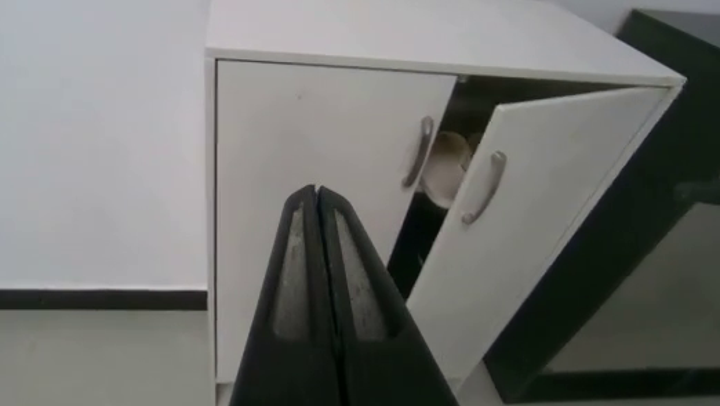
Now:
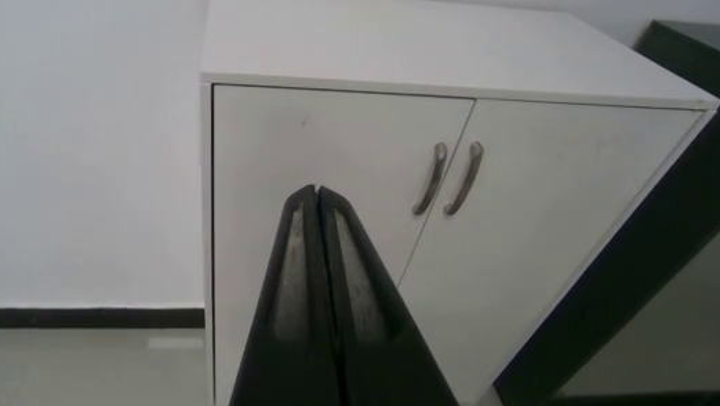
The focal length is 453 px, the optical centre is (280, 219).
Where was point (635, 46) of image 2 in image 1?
[614, 32]
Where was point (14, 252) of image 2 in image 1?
[24, 233]
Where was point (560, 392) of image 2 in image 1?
[547, 368]
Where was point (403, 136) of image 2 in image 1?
[392, 110]
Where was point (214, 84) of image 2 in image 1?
[218, 60]
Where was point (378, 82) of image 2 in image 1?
[369, 58]
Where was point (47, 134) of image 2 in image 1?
[57, 117]
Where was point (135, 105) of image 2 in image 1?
[142, 89]
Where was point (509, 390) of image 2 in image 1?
[498, 364]
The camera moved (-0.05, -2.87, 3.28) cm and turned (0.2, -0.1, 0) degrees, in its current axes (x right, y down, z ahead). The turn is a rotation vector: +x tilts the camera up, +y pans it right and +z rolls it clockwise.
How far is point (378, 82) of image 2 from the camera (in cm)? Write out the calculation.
In image 1: (369, 58)
Lens distortion: small
Corrected for the turn = (369, 58) rotated by (-0.2, 0.1, 0) degrees = (370, 60)
Disparity in y = 60 − 82 = -22 px
Pixels from centre = 60 − 219 = -159 px
Depth = (focal length × move down − pixels from centre × move ahead) ÷ disparity = (453 × (-2.87) − (-159) × 3.28) ÷ (-22) = (-1300.11 − (-521.52)) ÷ (-22) = -778.59 ÷ (-22) = 35.4 cm
